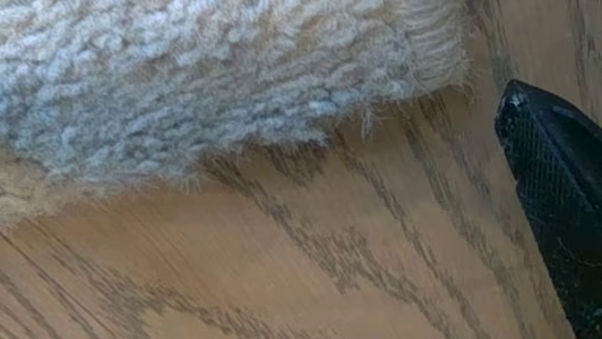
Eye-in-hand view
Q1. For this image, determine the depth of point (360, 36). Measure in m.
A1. About 0.128 m

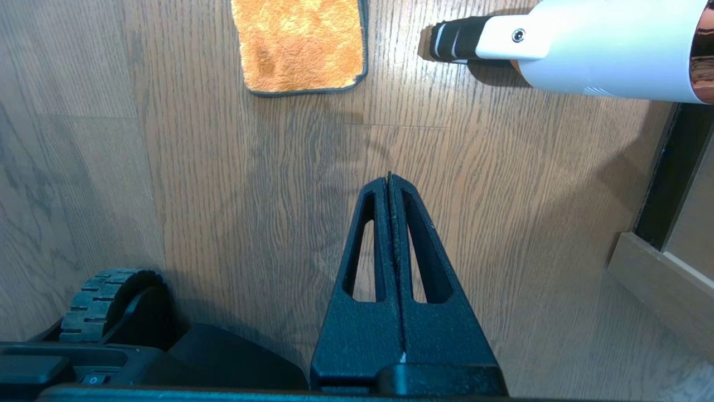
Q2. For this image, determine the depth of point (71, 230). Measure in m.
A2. About 0.496 m

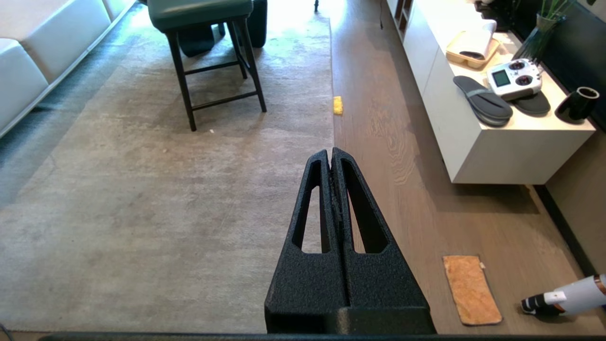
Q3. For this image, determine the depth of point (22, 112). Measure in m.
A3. About 1.550 m

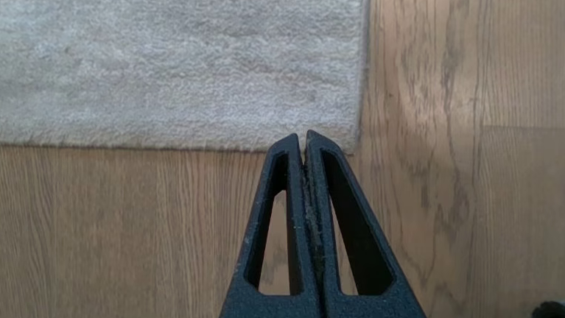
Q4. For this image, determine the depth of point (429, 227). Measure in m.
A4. About 0.580 m

